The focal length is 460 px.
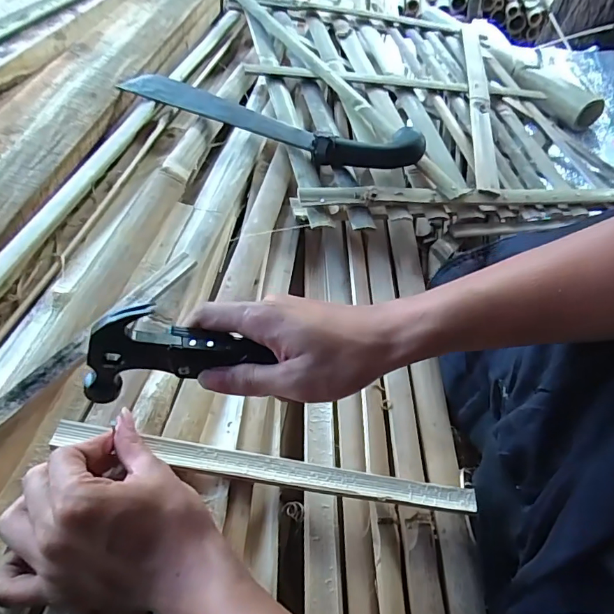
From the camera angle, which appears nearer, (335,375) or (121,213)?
(335,375)

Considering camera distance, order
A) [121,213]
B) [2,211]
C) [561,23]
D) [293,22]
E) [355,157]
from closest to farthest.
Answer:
[2,211] → [121,213] → [355,157] → [293,22] → [561,23]

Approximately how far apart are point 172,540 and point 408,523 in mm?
197

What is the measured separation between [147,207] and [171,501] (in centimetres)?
30.2

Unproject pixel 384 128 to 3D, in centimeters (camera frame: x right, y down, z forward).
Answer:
(10.4, -23.4, 60.9)

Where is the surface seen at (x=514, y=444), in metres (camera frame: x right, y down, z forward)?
(0.164, 0.109, 0.348)

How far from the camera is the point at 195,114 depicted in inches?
22.63

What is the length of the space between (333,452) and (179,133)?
431 millimetres

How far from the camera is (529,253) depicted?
0.314 metres

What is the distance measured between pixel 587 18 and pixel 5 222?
1187mm

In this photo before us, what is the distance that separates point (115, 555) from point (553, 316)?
0.303m

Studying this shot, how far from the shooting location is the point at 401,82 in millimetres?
699

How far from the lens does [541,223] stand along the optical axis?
579 mm

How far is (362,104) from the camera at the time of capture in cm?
62.5

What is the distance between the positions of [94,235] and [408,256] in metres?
0.345

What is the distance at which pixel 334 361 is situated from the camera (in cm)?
27.7

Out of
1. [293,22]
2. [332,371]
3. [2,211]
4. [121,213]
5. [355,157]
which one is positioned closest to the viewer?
[332,371]

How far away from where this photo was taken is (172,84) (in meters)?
0.592

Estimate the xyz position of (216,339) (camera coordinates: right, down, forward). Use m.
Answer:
(-0.057, 0.021, 0.296)

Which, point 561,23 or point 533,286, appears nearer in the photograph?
point 533,286

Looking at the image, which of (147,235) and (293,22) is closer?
(147,235)

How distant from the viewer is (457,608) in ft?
1.112

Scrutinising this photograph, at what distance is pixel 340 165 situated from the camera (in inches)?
21.96
